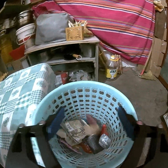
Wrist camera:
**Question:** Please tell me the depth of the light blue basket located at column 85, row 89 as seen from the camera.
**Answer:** Around 0.255 m.

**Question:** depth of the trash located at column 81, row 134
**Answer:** Around 0.258 m.

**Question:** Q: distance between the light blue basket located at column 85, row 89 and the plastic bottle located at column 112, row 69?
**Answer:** Around 0.778 m.

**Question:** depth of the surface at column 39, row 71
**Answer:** Around 0.375 m.

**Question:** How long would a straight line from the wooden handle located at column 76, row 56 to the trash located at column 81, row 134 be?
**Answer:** Around 0.530 m.

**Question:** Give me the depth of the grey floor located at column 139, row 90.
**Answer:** Around 0.859 m.

